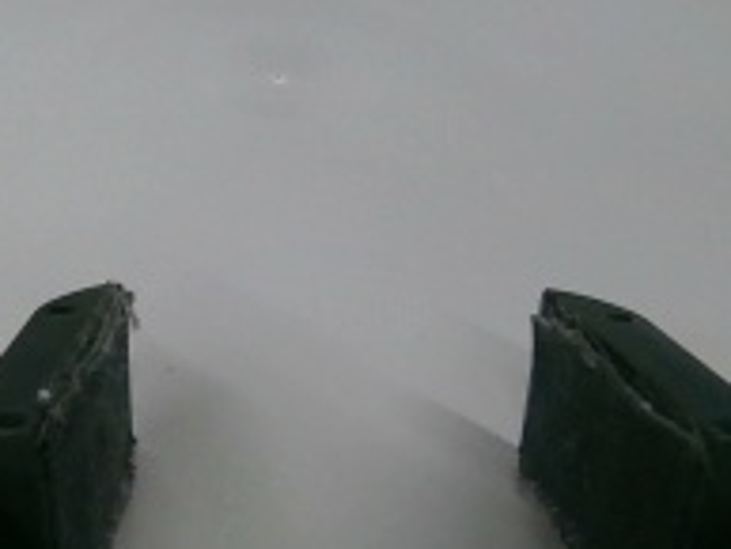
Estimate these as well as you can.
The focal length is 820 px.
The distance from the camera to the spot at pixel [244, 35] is 7.5 inches.
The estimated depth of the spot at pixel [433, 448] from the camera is 4.5 inches.
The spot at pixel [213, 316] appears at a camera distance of 5.0 inches.
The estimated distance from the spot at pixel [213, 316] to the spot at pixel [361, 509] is 1.6 inches.
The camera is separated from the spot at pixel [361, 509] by 4.2 inches.
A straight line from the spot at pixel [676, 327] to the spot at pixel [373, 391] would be 2.1 inches long.
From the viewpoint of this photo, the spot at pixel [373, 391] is 4.8 inches away.
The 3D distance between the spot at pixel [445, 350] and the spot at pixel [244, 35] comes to 3.9 inches.
